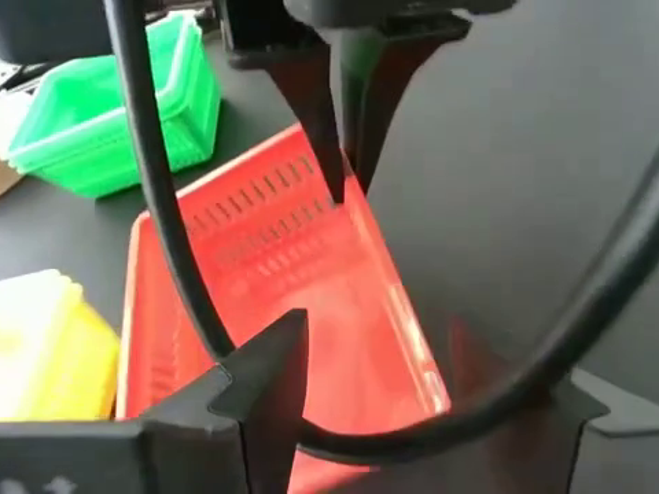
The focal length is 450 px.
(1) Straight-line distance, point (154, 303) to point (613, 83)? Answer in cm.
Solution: approximately 28.7 cm
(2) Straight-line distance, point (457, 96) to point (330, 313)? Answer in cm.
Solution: approximately 17.5 cm
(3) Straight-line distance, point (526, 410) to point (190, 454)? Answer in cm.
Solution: approximately 5.4 cm
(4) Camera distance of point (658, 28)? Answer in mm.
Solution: approximately 272 mm
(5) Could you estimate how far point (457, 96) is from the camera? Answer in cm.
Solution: approximately 30.1 cm
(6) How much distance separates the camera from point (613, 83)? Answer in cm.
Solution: approximately 26.1 cm
